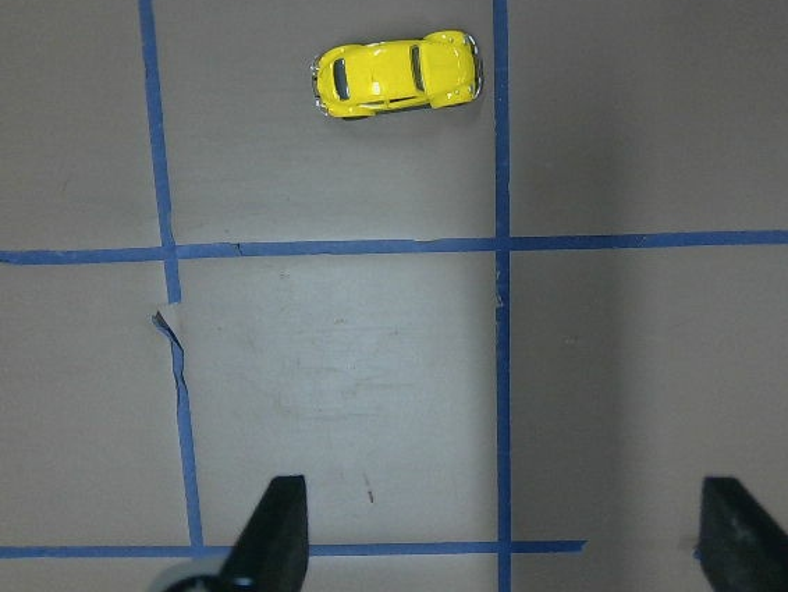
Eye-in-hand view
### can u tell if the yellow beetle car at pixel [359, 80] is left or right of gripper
left

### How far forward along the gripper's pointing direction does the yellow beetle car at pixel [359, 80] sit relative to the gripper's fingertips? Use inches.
10.8

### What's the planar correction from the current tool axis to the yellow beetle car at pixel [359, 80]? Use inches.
left by 2.8, then up by 5.8

